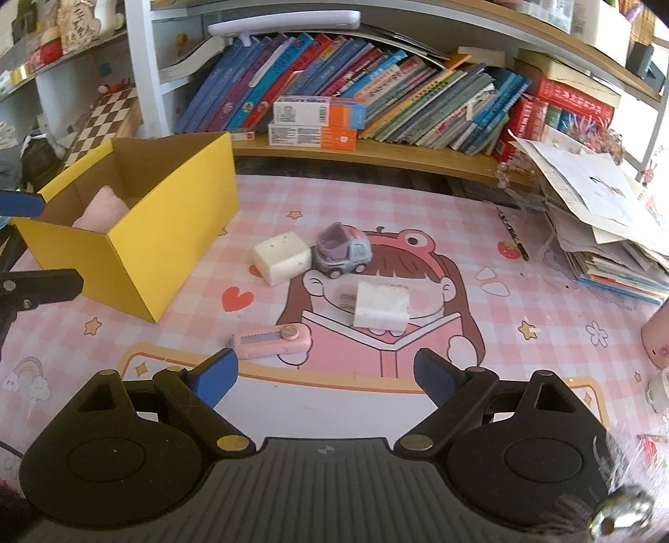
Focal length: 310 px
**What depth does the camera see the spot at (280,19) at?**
303 mm

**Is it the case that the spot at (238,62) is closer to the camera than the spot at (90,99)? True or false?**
true

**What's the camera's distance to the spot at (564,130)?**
404 mm

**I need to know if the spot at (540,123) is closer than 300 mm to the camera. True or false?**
false

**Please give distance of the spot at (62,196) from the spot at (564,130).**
842 mm

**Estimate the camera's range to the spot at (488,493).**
37 mm

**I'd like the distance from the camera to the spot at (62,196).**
317 mm

